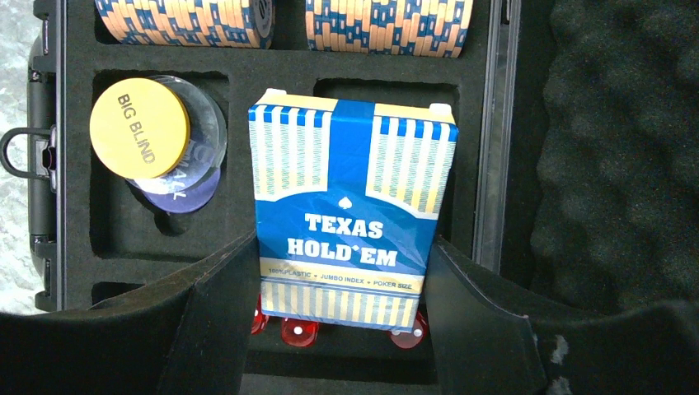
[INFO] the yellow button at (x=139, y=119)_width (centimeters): 5
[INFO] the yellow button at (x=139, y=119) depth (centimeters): 17
